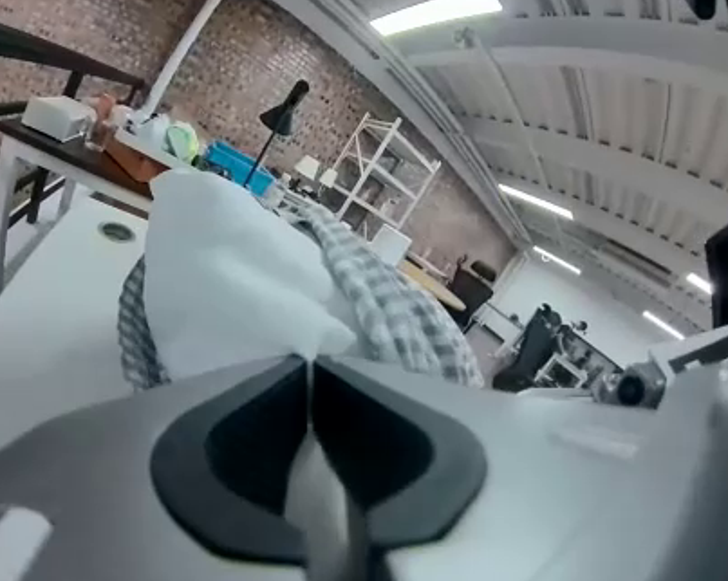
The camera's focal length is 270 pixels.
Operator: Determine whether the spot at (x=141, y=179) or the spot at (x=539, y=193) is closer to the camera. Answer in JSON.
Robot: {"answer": "spot at (x=141, y=179)"}
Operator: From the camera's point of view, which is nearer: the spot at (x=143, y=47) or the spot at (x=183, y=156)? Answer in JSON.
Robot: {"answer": "spot at (x=183, y=156)"}
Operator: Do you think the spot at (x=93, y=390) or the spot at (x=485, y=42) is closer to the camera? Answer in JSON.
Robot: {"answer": "spot at (x=93, y=390)"}
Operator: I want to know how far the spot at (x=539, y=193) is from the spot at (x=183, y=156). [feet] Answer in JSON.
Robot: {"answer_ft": 16.9}
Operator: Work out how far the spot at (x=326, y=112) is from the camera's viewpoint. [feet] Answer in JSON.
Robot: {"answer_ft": 8.8}
